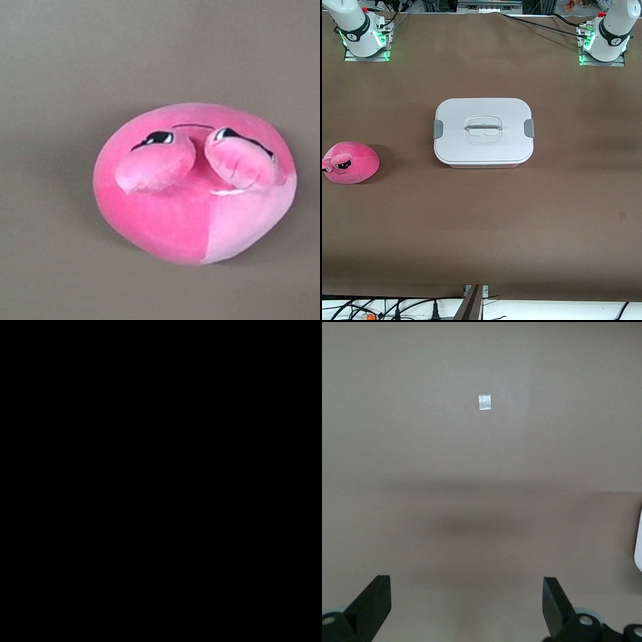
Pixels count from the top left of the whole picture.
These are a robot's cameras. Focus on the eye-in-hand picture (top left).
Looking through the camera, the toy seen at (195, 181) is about 41 centimetres away.
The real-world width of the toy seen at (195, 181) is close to 18 centimetres.
